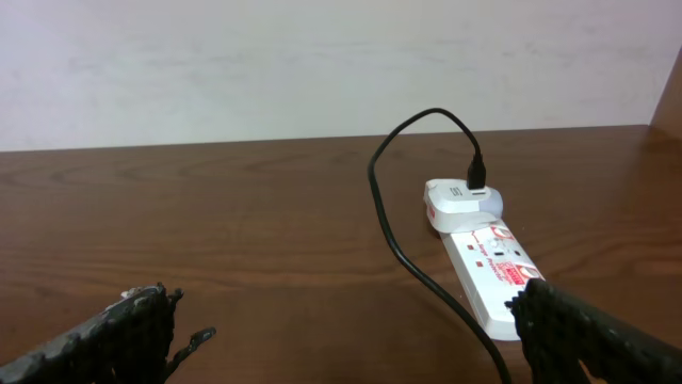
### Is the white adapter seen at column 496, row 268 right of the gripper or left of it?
right

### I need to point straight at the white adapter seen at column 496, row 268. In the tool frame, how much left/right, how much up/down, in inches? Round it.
5 in right, then 4 in down

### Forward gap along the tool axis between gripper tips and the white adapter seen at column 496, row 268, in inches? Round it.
around 7 in

